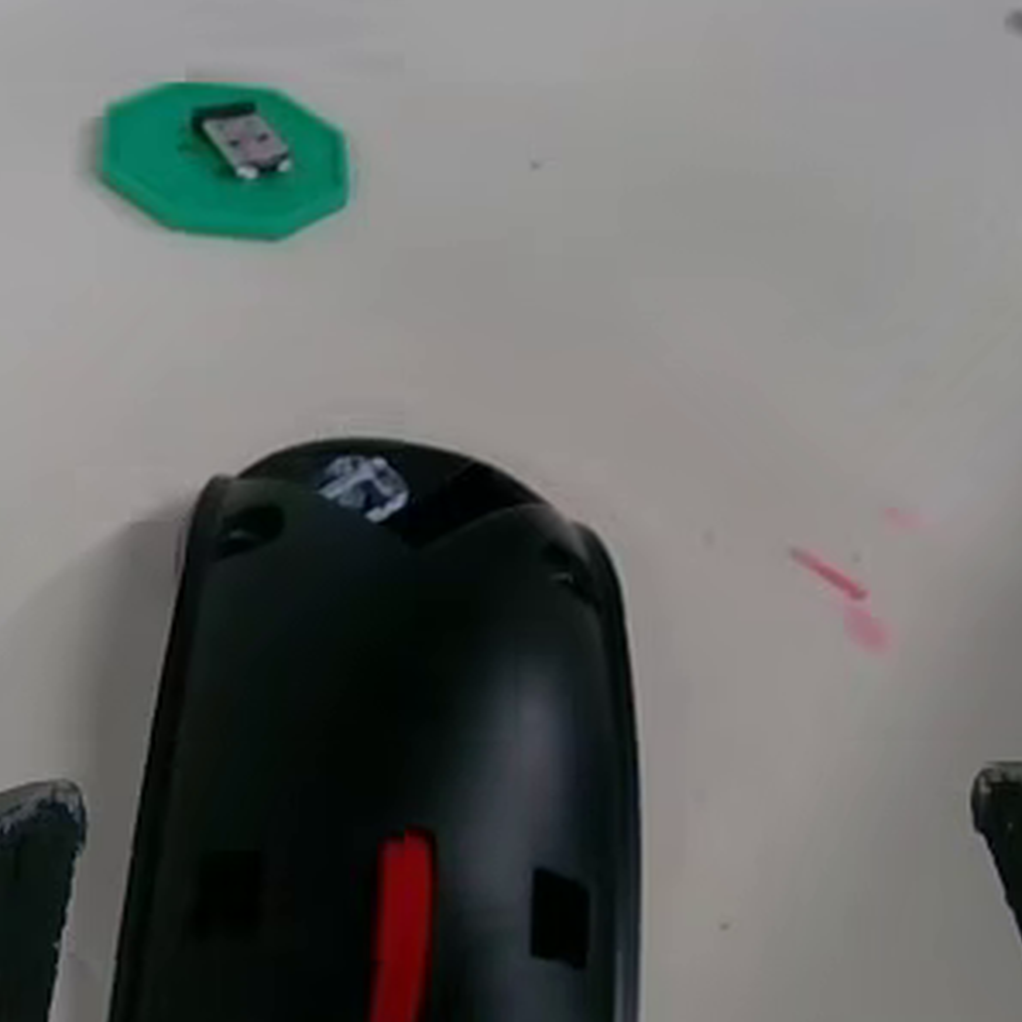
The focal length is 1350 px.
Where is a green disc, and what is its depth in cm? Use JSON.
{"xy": [156, 156], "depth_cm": 25.5}
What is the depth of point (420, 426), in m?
0.228
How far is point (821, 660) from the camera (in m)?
0.209
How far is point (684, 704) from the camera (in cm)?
20.0
